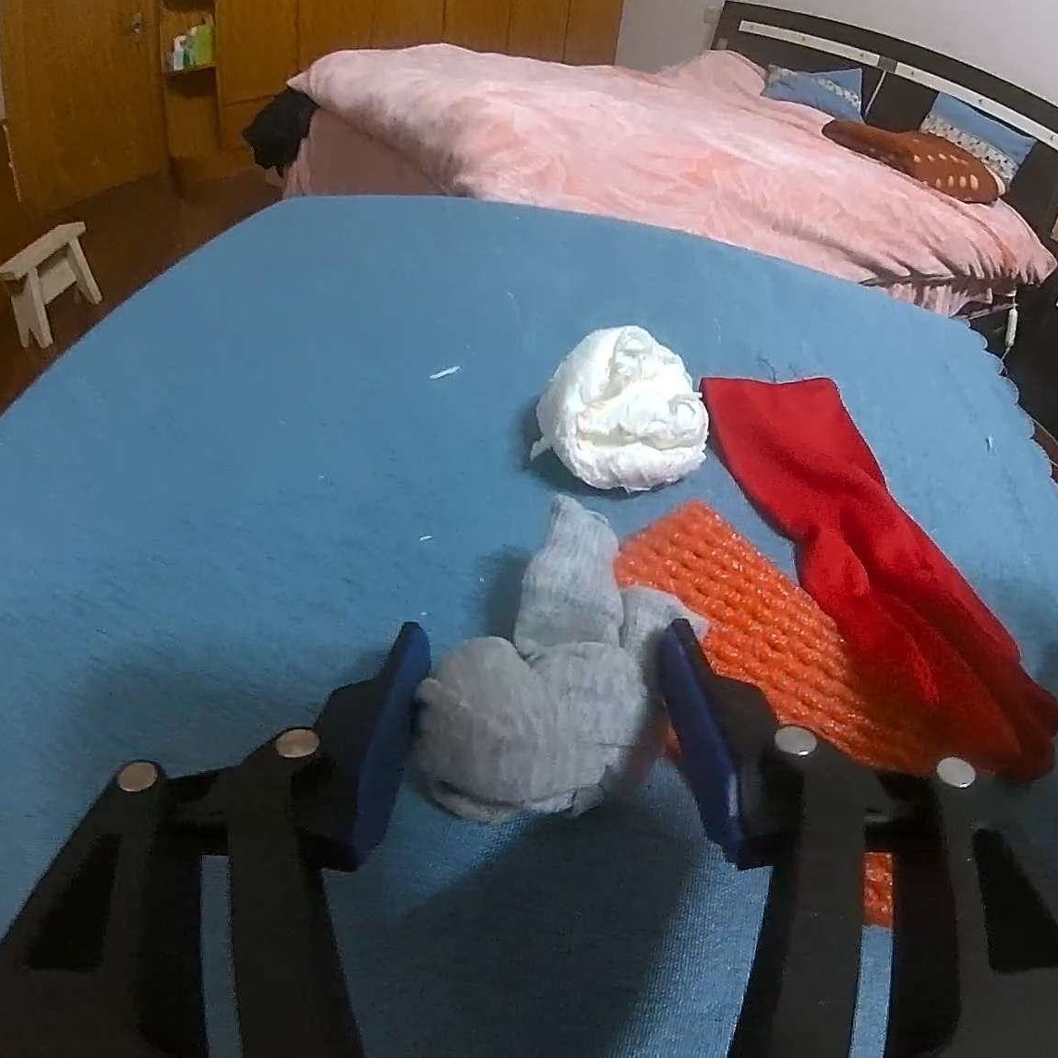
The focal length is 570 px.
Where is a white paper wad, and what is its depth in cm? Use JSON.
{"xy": [624, 422], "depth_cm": 17.3}
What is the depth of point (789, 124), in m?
1.268
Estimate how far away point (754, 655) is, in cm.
14.1
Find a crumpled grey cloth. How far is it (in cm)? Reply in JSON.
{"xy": [536, 717], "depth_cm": 9.6}
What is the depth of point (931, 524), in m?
0.197
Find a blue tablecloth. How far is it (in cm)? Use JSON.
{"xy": [176, 551], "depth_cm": 15.1}
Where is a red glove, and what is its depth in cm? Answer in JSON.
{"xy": [850, 542], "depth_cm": 18.1}
